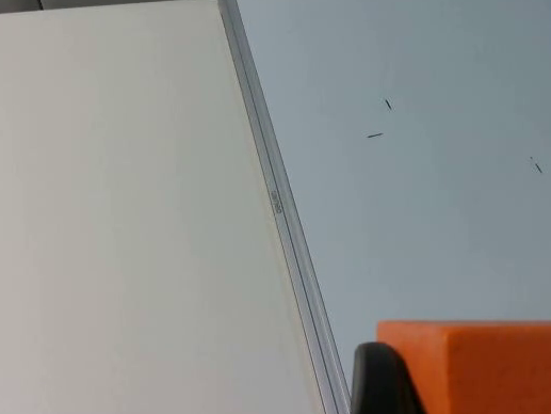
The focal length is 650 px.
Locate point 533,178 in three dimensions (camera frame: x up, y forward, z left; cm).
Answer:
(2.3, 52.1, -20.7)

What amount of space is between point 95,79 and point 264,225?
218mm

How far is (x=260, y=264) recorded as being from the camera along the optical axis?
1.550 ft

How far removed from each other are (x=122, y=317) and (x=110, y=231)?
0.073 meters

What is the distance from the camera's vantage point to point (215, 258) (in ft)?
1.558

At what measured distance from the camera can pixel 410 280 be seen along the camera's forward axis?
1.511 feet

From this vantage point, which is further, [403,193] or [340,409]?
[403,193]

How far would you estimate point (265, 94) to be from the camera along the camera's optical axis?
0.573 metres

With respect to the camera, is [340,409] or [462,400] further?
[340,409]

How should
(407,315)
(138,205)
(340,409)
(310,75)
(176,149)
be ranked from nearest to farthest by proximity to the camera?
1. (340,409)
2. (407,315)
3. (138,205)
4. (176,149)
5. (310,75)

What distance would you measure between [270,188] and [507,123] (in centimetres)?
21.8

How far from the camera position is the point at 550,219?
19.54 inches

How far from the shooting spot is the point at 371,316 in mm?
443

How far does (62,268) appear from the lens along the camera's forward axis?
466 mm

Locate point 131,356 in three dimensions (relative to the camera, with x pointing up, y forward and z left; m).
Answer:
(-0.096, 0.427, 0.092)

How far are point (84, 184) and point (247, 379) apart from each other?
8.07 inches

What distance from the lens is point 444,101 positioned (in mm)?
573

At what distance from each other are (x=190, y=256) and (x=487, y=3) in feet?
1.365

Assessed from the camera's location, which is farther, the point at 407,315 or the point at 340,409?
the point at 407,315

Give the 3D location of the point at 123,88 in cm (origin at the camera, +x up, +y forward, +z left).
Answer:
(10.5, 58.1, 13.4)

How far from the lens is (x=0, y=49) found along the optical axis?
60.7 cm

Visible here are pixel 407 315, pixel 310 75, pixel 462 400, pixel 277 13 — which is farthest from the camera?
pixel 277 13

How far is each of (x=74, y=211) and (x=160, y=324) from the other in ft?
0.390
